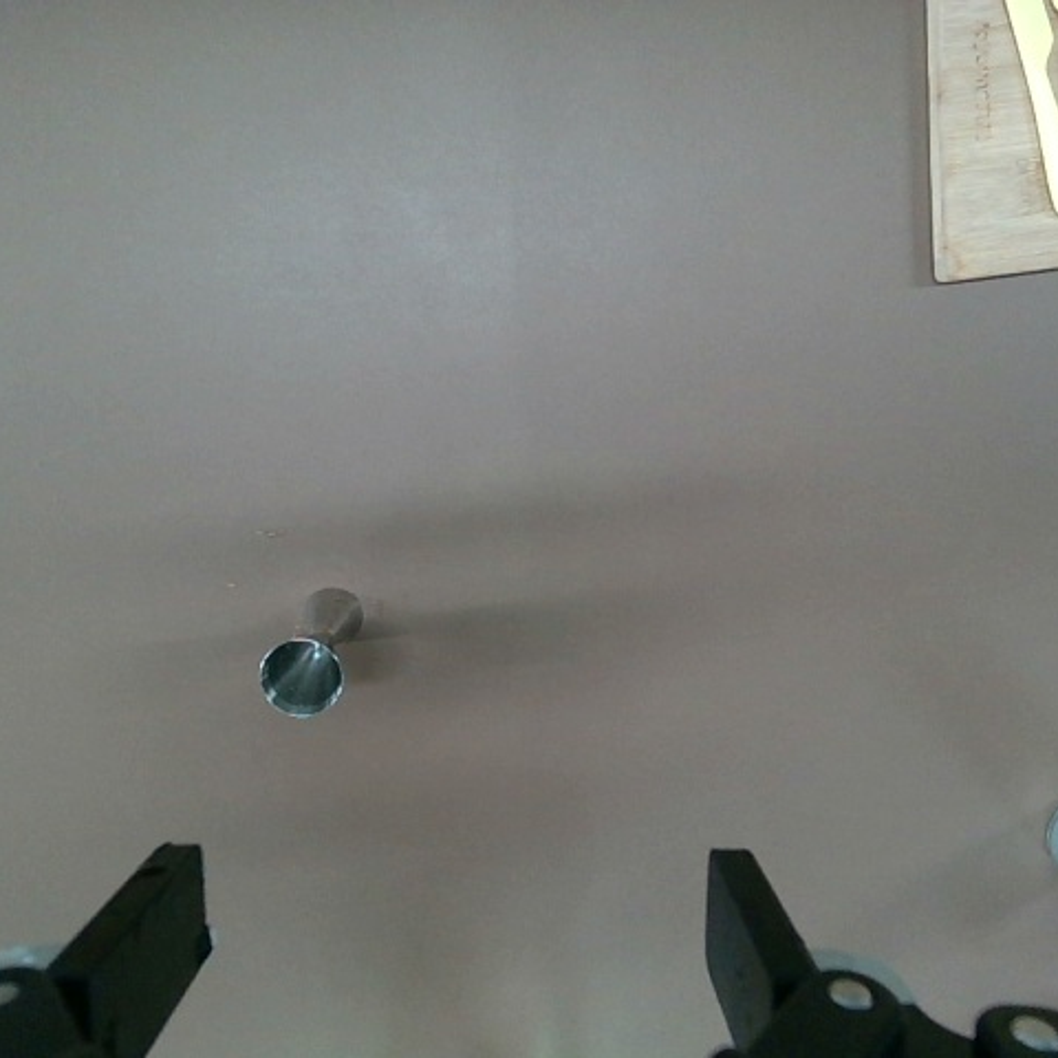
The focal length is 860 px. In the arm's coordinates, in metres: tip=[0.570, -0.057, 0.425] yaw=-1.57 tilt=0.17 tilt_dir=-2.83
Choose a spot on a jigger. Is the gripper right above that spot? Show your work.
Jigger: pixel (303, 682)
Going straight down, the gripper lands at: (464, 470)
Gap right in the image ≈ -0.100 m
Gap up in the image ≈ -0.106 m
Image right, in the arm's axes = (cos(yaw), sin(yaw)) = (cos(-1.57), sin(-1.57)) = (0.001, -1.000)
Image up, in the arm's axes = (-sin(yaw), cos(yaw)) = (1.000, 0.001)
Move = gap right * image right + gap up * image up = -0.100 * (0.001, -1.000) + (-0.106) * (1.000, 0.001) = (-0.106, 0.100) m
Target = tip + move = (0.570, -0.057) + (-0.106, 0.100) = (0.464, 0.043) m
Distance to move = sqrt((-0.106)^2 + 0.100^2) = 0.146 m
Lined up (within 0.02 m)? 0.146 >= 0.02, so no
